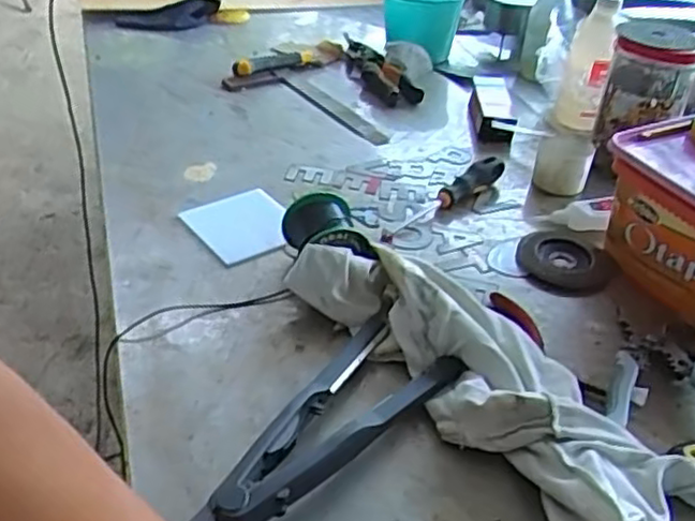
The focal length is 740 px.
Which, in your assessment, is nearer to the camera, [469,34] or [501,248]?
[501,248]

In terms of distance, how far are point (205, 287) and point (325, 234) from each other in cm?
12.4

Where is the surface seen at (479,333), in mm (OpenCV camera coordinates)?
(108, 60, 603)

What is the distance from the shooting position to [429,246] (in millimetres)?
784

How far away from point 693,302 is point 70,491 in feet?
1.909

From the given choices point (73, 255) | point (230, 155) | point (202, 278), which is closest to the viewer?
point (202, 278)

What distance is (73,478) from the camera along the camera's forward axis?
32.4 centimetres

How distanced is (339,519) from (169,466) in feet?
0.420

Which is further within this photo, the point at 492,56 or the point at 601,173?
the point at 492,56

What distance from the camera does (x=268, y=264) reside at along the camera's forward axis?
0.735 metres

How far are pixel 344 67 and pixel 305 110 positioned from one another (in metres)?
0.179

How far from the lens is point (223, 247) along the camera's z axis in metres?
0.767

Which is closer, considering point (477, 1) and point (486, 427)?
point (486, 427)

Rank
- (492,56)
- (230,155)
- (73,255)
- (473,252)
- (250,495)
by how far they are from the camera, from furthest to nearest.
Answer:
1. (73,255)
2. (492,56)
3. (230,155)
4. (473,252)
5. (250,495)

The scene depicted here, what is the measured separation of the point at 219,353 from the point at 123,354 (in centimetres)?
8.1

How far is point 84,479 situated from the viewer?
1.078ft

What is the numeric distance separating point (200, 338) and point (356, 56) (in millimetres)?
688

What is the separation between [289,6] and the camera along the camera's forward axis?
1.342 m

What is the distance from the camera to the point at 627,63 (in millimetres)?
930

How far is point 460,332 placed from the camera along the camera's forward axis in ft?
1.996

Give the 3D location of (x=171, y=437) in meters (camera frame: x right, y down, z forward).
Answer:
(-0.130, 0.131, 0.553)

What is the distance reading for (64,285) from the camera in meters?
1.937

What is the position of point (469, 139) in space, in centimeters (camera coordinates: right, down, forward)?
(16.4, -16.3, 99.1)
